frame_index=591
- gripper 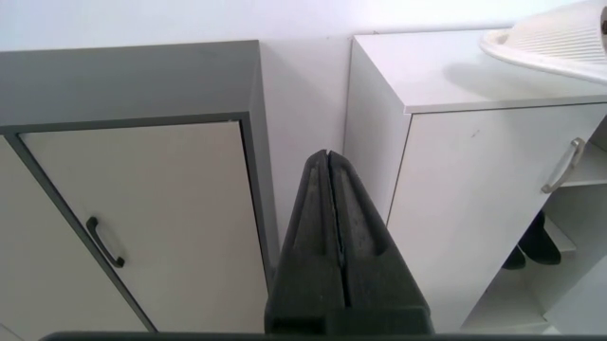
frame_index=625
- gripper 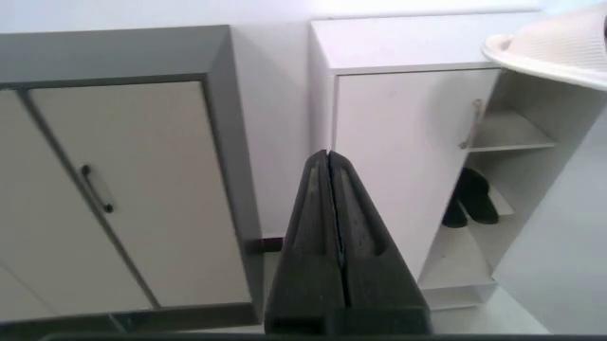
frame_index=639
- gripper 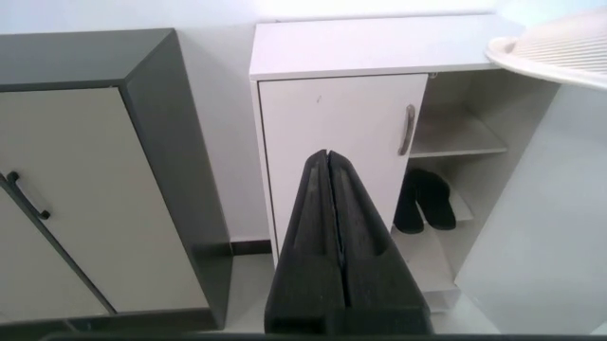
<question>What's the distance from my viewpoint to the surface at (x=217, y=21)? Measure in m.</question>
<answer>about 0.604 m</answer>
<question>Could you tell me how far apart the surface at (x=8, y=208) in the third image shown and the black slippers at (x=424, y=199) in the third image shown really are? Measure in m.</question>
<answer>about 0.840 m</answer>
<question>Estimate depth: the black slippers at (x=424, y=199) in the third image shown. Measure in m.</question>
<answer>about 0.756 m</answer>
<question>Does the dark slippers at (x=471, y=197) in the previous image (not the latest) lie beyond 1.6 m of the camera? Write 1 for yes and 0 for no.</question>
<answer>0</answer>
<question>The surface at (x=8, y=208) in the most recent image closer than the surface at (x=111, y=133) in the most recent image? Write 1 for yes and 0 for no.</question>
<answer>0</answer>
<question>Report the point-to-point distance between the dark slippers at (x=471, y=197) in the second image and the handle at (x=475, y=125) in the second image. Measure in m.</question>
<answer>about 0.329 m</answer>
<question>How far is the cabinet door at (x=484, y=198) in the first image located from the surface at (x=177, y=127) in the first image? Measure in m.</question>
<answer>about 0.415 m</answer>
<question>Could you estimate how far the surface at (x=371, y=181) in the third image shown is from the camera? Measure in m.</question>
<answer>about 0.546 m</answer>
